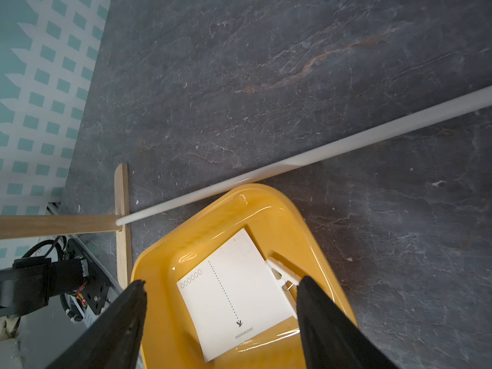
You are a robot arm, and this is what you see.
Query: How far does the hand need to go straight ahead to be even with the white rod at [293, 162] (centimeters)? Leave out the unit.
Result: 14.5
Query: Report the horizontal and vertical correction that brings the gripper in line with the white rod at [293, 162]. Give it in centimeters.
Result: 8.0 to the right; 0.3 up
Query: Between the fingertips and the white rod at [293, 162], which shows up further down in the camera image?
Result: the fingertips
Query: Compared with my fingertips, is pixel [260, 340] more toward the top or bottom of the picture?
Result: bottom
